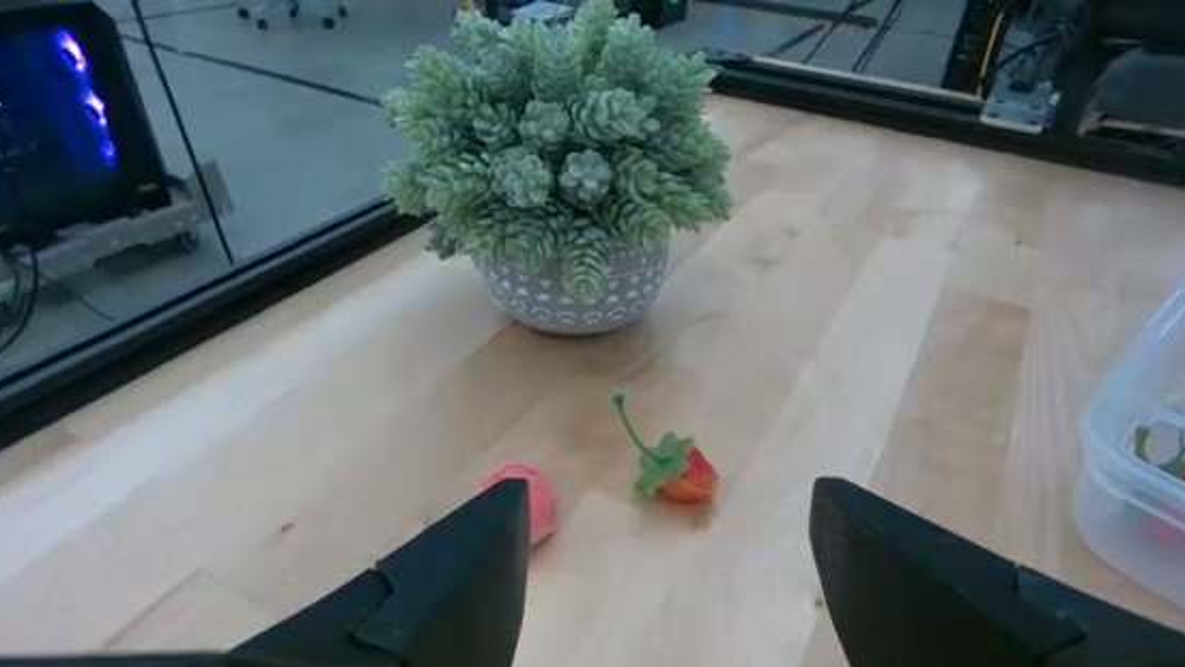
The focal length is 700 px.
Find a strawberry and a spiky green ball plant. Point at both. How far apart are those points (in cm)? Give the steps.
Strawberry: at (678, 474), depth ~ 25.6 cm
Spiky green ball plant: at (568, 162), depth ~ 26.5 cm
Difference across the image ~ 12.4 cm
Depth difference = 26.5 - 25.6 = 0.9 cm
Distance = sqrt(difference across the image**2 + depth difference**2) = sqrt(12.4**2 + 0.9**2) = 12.4 cm
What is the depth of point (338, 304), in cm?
36.3
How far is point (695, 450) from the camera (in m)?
0.264
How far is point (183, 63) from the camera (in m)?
3.341
